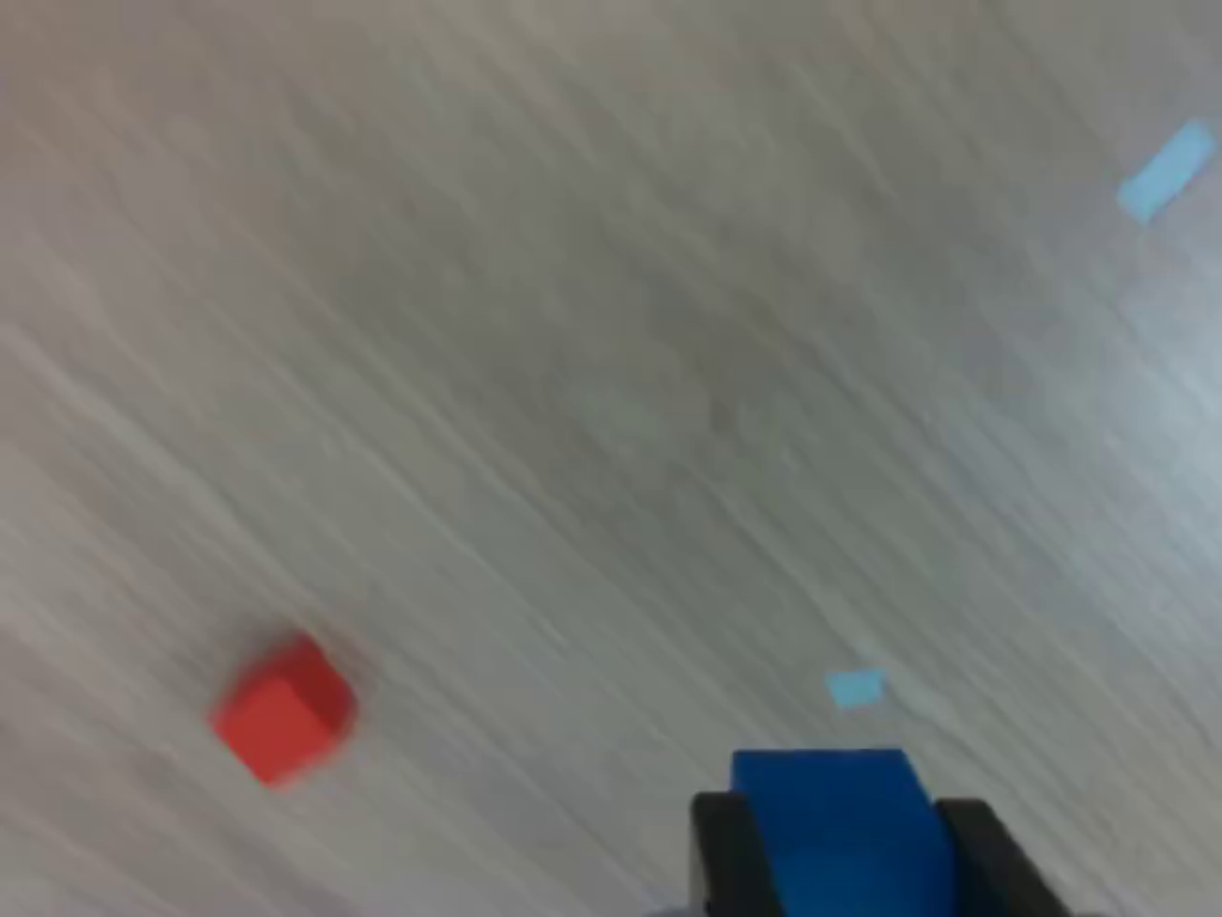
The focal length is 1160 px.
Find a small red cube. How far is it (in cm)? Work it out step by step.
Position in the image: (291, 707)
Edges: (251, 669), (321, 757)
Span in pixels = sqrt((321 - 251)^2 + (757 - 669)^2) = 112 px
Actual span: about 3.2 cm
Distance = focal length * actual span / span in pixels = 1160 * 3.2 / 112 = 33.1 cm
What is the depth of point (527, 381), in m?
0.303
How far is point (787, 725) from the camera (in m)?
0.335
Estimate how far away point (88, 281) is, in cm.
29.7
